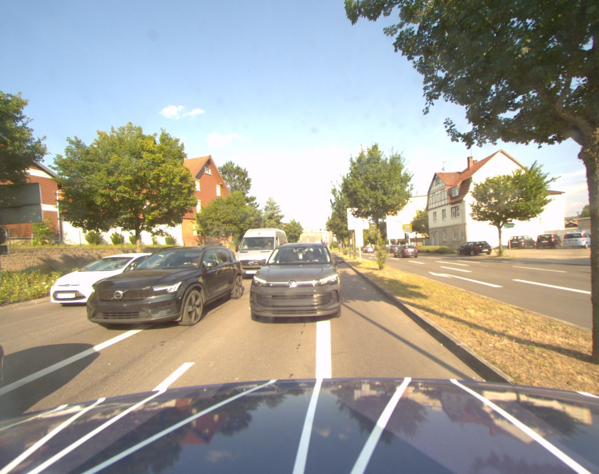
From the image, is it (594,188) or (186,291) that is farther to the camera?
(186,291)

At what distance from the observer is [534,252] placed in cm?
2272

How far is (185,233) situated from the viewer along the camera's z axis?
33.7 m

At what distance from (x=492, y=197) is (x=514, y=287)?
53.1 feet

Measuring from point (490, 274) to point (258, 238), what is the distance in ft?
37.5

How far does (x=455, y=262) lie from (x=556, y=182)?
960 cm

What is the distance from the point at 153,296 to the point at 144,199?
50.0 ft

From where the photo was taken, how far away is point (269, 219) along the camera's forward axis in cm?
5372

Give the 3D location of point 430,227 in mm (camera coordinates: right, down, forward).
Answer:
(21805, -1590, 41749)

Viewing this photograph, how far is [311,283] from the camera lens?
4.77 meters

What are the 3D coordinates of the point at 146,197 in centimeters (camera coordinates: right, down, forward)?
(-930, -237, 1691)

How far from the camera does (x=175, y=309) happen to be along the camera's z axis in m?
4.88

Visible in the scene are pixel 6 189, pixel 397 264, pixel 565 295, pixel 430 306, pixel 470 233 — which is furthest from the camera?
pixel 470 233

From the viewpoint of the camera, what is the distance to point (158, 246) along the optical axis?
1123 inches

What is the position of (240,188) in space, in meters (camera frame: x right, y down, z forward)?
(-9.66, -7.99, 45.05)

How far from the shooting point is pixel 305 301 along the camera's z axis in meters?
4.58

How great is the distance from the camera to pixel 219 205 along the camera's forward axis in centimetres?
2551

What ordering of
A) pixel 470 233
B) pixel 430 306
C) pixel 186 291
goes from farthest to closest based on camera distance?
pixel 470 233
pixel 430 306
pixel 186 291

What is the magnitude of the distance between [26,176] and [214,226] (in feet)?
49.2

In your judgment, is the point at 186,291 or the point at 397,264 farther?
the point at 397,264

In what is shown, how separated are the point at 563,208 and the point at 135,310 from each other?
304 ft

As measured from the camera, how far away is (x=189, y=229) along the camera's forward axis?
3436 centimetres

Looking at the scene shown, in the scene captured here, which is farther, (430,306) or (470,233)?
(470,233)
